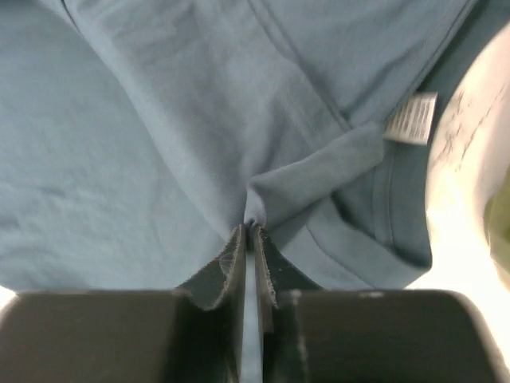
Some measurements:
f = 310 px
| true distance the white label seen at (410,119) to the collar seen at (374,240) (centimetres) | 8 |
